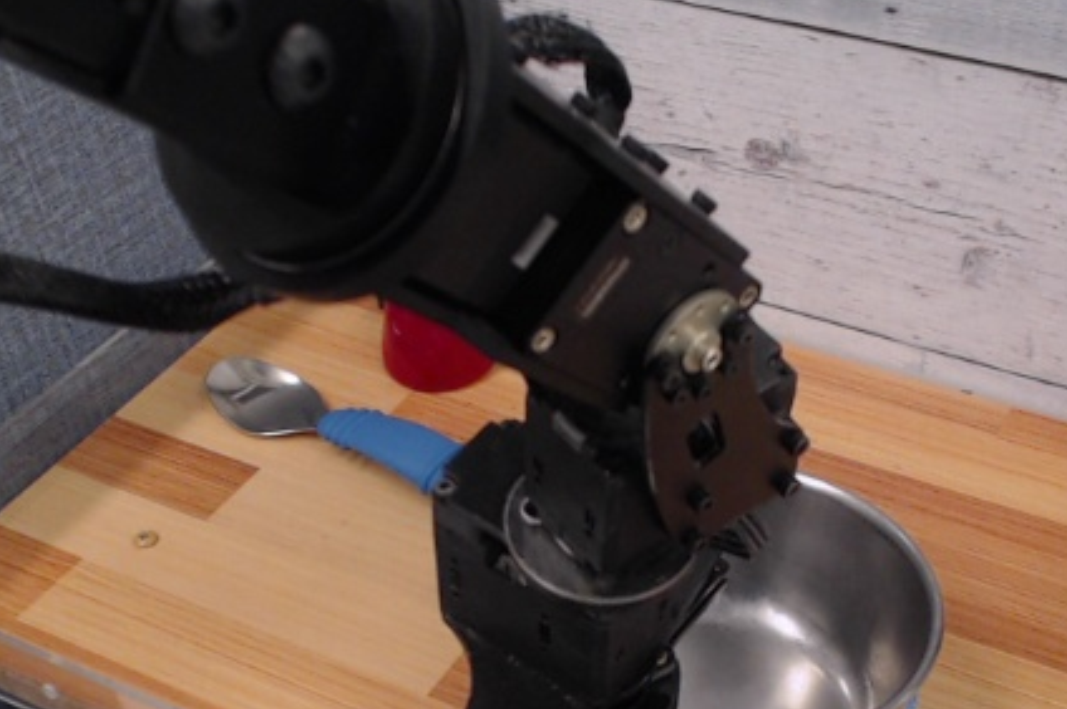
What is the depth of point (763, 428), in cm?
28.4
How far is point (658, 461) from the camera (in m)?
0.265
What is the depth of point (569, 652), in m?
0.327
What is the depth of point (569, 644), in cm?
32.5
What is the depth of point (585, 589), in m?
0.299
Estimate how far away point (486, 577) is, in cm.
32.6
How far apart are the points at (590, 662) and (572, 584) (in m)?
0.031
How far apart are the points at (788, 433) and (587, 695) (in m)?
0.080
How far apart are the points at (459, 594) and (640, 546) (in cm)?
5.9
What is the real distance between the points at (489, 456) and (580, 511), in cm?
3.7
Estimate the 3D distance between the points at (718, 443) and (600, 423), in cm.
2.2
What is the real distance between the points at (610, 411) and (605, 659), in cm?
6.3
